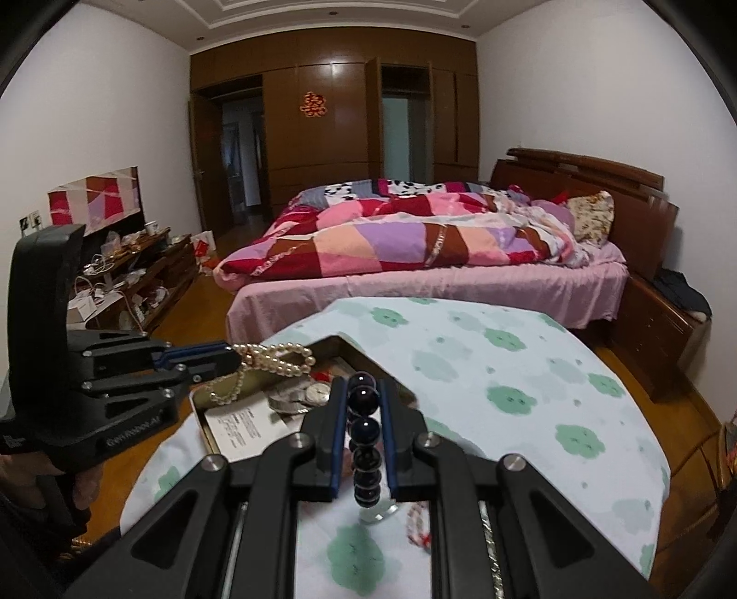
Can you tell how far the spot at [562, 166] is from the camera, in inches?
62 in
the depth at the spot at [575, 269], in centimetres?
103 cm
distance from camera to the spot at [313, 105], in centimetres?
254 cm
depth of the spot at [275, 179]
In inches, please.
116 in
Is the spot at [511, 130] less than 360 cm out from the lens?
yes
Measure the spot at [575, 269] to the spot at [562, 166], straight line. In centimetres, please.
127 cm
